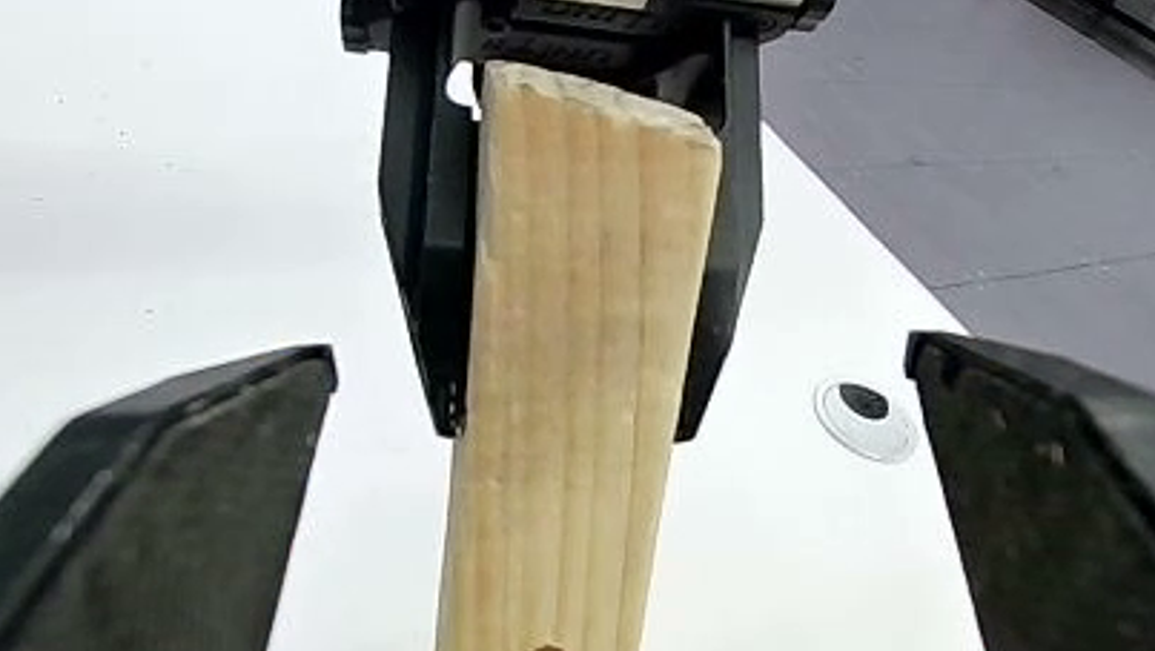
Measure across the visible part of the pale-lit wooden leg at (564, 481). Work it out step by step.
Physical span ≈ 3.3 cm
Opposite edges: (453, 472), (662, 490)
Apparent span = sqrt((662 - 453)^2 + (490 - 472)^2) = 210 px
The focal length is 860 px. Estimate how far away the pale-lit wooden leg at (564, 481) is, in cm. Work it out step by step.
Depth = focal length * physical span / apparent span = 860 * 3.3 / 210 = 13.5 cm
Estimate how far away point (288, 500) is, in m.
0.089
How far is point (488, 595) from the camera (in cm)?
14.2
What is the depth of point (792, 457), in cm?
41.4
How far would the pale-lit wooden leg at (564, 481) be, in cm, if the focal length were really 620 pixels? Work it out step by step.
Depth = focal length * physical span / apparent span = 620 * 3.3 / 210 = 9.7 cm
